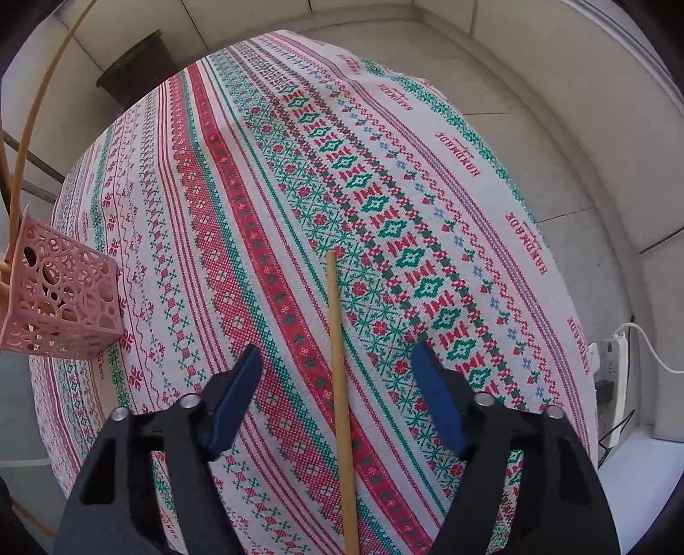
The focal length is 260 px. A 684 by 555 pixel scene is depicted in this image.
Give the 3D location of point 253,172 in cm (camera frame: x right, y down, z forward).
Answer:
(-5.4, -7.1, 15.3)

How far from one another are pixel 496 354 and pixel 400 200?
0.10 metres

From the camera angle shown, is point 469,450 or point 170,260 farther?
point 170,260

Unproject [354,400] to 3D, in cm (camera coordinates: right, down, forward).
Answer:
(0.8, 5.5, 11.4)

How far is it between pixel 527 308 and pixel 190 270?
192mm

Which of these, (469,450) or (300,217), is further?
(300,217)

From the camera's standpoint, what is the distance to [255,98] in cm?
16.2

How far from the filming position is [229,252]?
0.14m

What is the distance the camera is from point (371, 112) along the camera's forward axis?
156 mm

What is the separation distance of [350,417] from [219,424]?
2.54 inches

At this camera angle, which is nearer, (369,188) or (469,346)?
(469,346)

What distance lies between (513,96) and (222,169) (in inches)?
30.13

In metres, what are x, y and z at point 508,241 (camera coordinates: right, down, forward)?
(0.094, -0.022, 0.122)

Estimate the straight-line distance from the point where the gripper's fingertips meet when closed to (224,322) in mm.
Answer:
63

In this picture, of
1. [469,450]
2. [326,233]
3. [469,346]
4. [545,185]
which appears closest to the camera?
[469,450]

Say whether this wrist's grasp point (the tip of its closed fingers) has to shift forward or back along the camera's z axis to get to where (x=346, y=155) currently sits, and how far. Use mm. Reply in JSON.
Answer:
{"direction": "forward", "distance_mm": 19}

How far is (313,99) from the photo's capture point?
0.524 ft

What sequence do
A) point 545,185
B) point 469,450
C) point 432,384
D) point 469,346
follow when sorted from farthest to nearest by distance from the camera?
point 545,185
point 469,346
point 432,384
point 469,450

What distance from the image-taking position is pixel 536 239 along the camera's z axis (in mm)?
119

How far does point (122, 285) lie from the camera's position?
150 mm

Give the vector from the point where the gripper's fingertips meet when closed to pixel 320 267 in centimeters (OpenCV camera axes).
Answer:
(-1.0, -4.4, 0.3)

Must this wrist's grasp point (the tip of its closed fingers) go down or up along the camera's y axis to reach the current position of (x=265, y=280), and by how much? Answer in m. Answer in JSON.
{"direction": "up", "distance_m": 0.038}

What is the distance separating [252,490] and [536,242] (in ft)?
0.69

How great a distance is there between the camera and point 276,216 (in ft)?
0.47

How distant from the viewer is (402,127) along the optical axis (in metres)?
0.15

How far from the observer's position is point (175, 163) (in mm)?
160

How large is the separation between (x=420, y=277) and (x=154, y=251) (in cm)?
17.1
